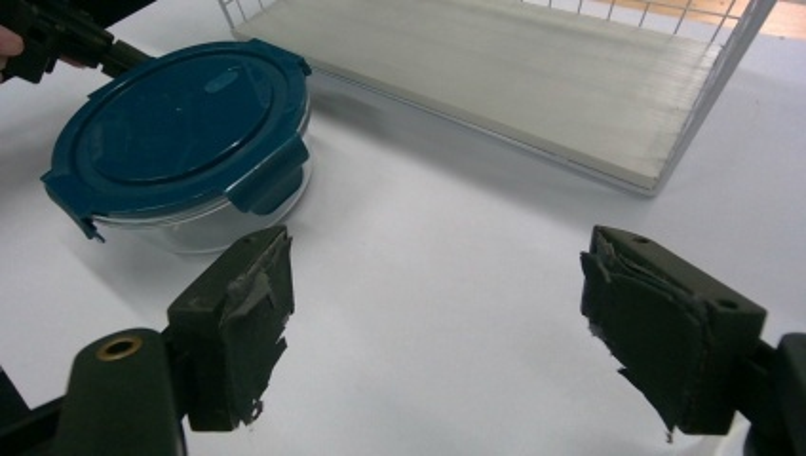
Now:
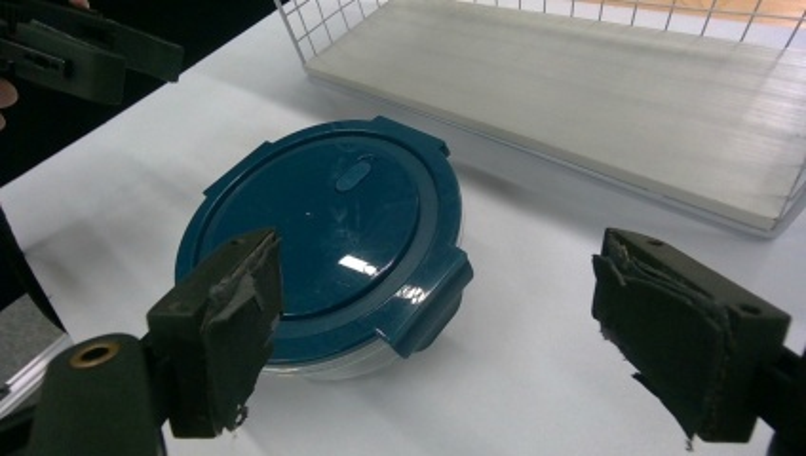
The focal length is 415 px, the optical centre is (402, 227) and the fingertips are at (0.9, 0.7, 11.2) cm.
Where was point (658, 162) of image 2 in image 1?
[565, 129]
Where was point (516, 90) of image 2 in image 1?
[440, 61]
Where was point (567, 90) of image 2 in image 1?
[488, 63]
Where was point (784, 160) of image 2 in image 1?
[665, 129]
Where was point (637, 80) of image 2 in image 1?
[551, 56]
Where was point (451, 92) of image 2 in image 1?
[378, 60]
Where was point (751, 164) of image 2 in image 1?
[640, 132]
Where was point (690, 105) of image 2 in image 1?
[595, 80]
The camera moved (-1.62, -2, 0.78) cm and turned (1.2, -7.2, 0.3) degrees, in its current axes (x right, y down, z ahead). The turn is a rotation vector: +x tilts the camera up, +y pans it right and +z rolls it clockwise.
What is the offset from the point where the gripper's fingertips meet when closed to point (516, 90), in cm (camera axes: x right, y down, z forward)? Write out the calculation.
In image 1: (440, 61)
Lens distortion: small
Corrected for the turn = (440, 61) rotated by (-1.2, 7.2, -0.3) degrees = (492, 68)
Disparity in x = 492 - 516 = -24 px
Pixels from centre = 492 - 402 = 90 px
Depth = (focal length * move right - pixels from centre * move ahead) / disparity = (415 * (-1.62) - 90 * 0.78) / (-24) = (-672.3 - 70.2) / (-24) = -742.5 / (-24) = 30.9 cm
Right of the camera = (x - centre x) * depth / focal length = (516 - 402) * 30.9 / 415 = 8.5 cm
Down from the camera = (y - centre y) * depth / focal length = (90 - 227) * 30.9 / 415 = -10.2 cm
Offset = (right, down, depth) - fingertips = (8.5, -10.2, 30.9) - (0.9, 0.7, 11.2) = (7.6, -10.9, 19.7) cm
Would the fingertips close on that exact spot? no
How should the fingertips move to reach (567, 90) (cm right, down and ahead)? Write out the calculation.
In image 1: (488, 63)
Lens distortion: small
Corrected for the turn = (488, 63) rotated by (-1.2, 7.2, -0.3) degrees = (542, 67)
Disparity in x = 542 - 567 = -25 px
Pixels from centre = 542 - 402 = 140 px
Depth = (focal length * move right - pixels from centre * move ahead) / disparity = (415 * (-1.62) - 140 * 0.78) / (-25) = (-672.3 - 109.2) / (-25) = -781.5 / (-25) = 31.3 cm
Right of the camera = (x - centre x) * depth / focal length = (567 - 402) * 31.3 / 415 = 12.4 cm
Down from the camera = (y - centre y) * depth / focal length = (90 - 227) * 31.3 / 415 = -10.3 cm
Offset = (right, down, depth) - fingertips = (12.4, -10.3, 31.3) - (0.9, 0.7, 11.2) = (11.5, -11.0, 20.1) cm
Would the fingertips close on that exact spot? no
